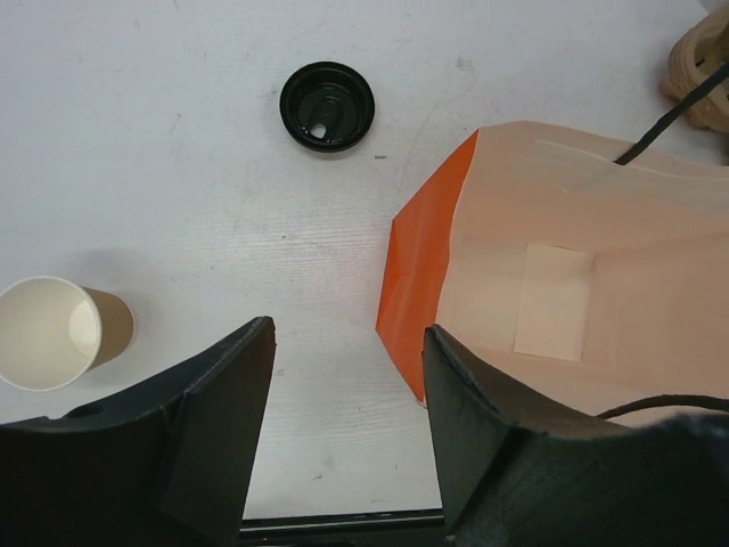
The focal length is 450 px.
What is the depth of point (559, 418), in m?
0.071
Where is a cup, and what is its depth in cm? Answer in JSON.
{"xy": [62, 329], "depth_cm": 41.1}
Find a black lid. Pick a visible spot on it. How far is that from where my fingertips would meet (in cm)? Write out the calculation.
Where the fingertips would meet: pixel (347, 330), depth ≈ 14.9 cm
Black lid: pixel (327, 101), depth ≈ 43.8 cm
Ahead = object depth - fingertip depth = 43.8 - 14.9 = 28.9 cm
Right of the fingertips ≈ -2.9 cm
Down from the fingertips ≈ -19.0 cm
Total distance = √(ahead² + right² + down²) = √(28.9² + (-2.9)² + (-19.0)²) = 34.7 cm
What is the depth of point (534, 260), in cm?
44.6
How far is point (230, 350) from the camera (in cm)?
11.0
